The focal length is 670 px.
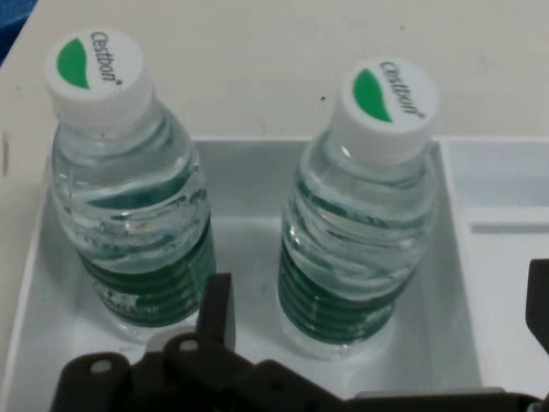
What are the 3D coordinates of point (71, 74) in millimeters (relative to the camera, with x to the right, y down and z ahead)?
(-62, -40, 206)

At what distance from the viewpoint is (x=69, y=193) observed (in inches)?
9.47

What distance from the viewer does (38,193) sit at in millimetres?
403

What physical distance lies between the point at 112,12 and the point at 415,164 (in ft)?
1.11

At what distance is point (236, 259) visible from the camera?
380 millimetres

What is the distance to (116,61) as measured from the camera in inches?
8.23

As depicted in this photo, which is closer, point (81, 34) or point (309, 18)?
point (81, 34)

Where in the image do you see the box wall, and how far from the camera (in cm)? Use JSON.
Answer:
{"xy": [35, 306], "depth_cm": 29.2}

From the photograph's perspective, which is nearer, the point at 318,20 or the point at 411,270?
the point at 411,270

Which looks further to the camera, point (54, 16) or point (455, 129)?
point (54, 16)

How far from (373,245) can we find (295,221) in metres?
0.03

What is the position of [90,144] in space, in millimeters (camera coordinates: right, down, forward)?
(-61, -21, 221)

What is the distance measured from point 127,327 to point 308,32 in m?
0.26

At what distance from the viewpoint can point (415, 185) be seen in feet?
0.77

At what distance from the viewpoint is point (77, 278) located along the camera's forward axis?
0.36 metres

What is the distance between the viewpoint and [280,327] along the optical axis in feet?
1.18

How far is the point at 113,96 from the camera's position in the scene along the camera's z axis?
0.20 metres

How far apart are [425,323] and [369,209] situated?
0.475 ft
